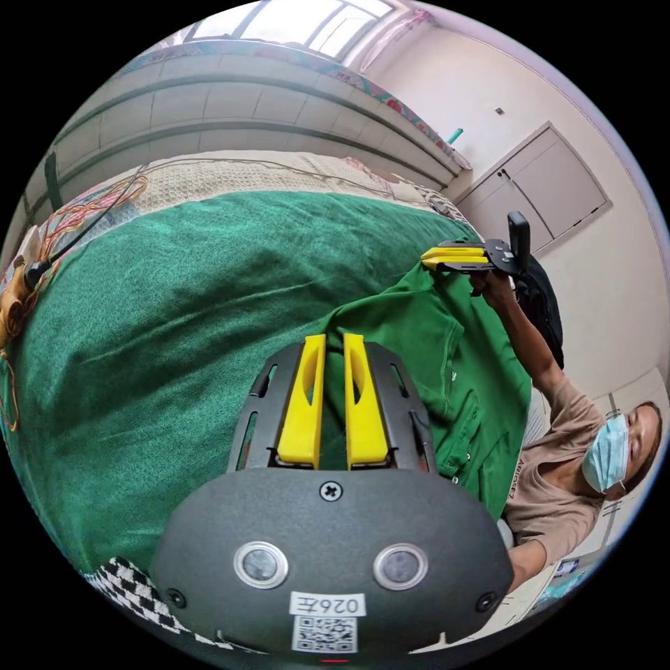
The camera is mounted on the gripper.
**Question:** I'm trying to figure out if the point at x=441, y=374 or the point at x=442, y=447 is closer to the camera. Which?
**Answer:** the point at x=442, y=447

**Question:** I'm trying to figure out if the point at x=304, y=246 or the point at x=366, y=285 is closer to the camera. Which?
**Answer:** the point at x=304, y=246

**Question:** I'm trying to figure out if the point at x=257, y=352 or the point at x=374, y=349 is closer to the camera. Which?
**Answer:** the point at x=374, y=349

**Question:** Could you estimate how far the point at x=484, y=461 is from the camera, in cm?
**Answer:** about 26.9 cm

